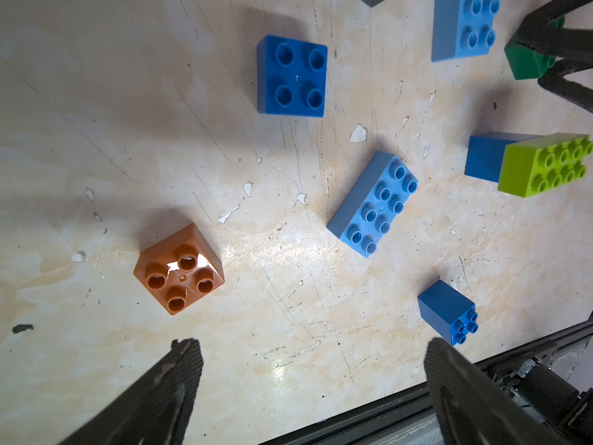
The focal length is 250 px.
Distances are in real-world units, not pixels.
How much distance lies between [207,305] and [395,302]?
0.169 m

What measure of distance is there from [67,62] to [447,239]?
11.13 inches

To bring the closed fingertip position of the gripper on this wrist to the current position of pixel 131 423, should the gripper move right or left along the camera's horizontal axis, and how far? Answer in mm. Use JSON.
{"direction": "left", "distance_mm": 46}

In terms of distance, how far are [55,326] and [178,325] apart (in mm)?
57

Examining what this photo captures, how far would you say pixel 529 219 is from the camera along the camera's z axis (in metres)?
0.280

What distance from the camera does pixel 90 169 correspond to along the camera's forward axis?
4.69 inches

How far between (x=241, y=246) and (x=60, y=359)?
0.359ft

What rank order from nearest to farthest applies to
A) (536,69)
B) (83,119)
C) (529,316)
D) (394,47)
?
(83,119) → (394,47) → (536,69) → (529,316)

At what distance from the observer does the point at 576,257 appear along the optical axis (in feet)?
1.225

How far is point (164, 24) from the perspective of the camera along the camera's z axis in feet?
0.360

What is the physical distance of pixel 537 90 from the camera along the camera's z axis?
8.33 inches

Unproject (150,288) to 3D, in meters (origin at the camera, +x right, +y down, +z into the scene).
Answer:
(-0.069, 0.029, 0.124)

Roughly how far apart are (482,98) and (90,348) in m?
0.314

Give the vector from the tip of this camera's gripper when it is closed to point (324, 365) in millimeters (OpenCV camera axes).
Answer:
(21, 74, 132)

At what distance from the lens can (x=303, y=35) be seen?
0.130 meters

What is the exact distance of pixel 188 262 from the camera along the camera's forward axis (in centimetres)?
12.9

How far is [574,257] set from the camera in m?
0.370

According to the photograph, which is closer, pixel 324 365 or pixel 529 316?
pixel 324 365

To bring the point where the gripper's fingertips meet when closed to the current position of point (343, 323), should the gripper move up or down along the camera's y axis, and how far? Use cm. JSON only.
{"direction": "down", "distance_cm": 3.5}

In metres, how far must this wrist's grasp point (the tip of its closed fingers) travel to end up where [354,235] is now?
0.085

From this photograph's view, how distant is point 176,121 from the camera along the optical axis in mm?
124

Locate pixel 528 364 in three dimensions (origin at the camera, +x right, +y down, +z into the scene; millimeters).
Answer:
(380, 217, 391)

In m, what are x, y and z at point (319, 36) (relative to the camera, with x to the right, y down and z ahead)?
(0.013, -0.096, 0.133)

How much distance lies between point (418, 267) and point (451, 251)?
0.044 meters

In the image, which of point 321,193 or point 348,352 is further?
point 348,352

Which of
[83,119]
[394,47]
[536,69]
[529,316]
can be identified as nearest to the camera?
[83,119]

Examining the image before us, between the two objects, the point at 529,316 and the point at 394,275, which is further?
the point at 529,316
